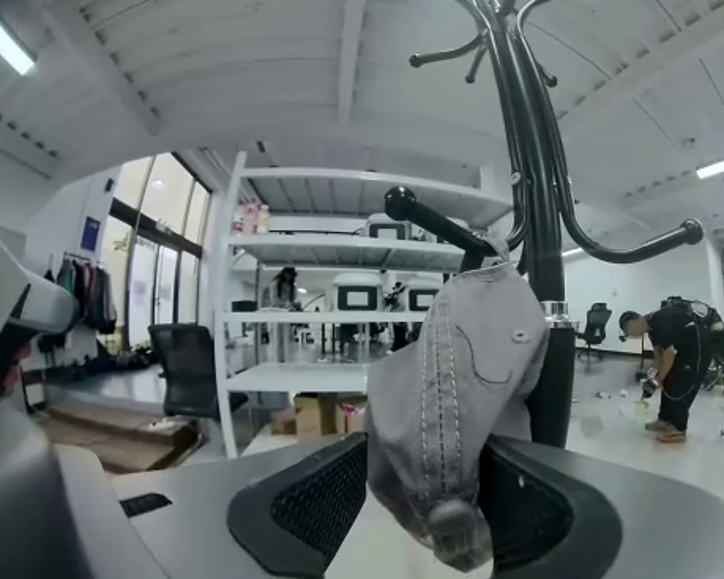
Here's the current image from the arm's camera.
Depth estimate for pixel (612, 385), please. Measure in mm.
Around 1930 mm.
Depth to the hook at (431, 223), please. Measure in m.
Around 0.148 m.
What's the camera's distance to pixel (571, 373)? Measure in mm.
Around 131 mm.
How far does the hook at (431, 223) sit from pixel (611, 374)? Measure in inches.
Around 181.9 in.
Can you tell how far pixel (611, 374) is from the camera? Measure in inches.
Around 91.6 in.
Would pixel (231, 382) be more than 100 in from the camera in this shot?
No.
